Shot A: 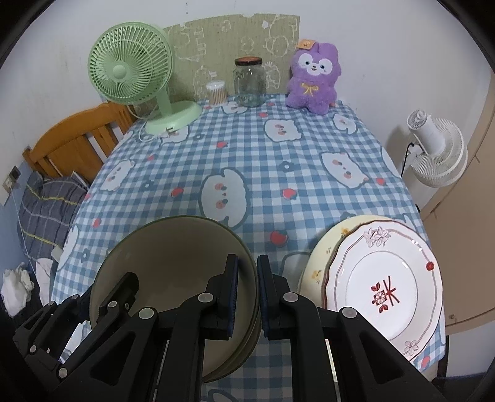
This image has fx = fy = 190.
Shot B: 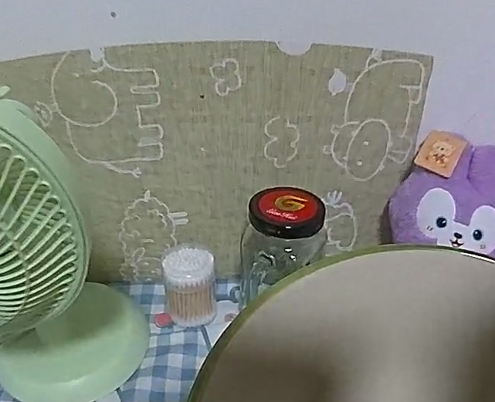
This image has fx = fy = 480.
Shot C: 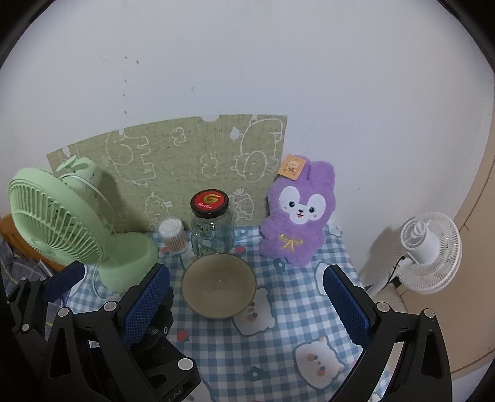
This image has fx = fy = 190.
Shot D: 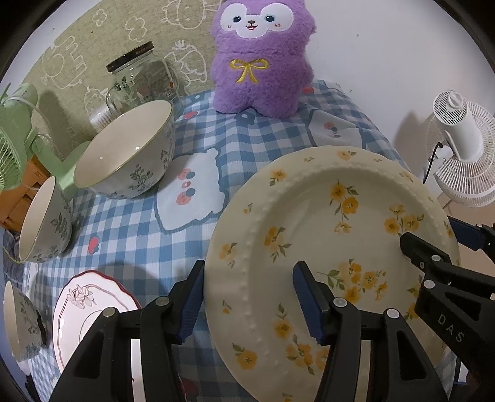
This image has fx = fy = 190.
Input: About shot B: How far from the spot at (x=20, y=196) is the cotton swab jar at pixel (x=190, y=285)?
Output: 242 millimetres
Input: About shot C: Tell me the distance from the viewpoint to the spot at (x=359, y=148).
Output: 357 millimetres
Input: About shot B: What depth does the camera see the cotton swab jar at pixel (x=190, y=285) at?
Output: 459 millimetres
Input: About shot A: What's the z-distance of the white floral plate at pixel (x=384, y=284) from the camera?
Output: 172 millimetres
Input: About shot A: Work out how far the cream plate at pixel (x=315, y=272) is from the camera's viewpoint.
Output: 178 millimetres
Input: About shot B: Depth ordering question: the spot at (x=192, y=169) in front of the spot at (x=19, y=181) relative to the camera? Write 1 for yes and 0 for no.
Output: 0
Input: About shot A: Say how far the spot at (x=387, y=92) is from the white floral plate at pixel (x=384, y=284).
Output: 656 millimetres
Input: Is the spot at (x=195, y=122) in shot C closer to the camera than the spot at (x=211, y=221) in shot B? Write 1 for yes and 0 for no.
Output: 1
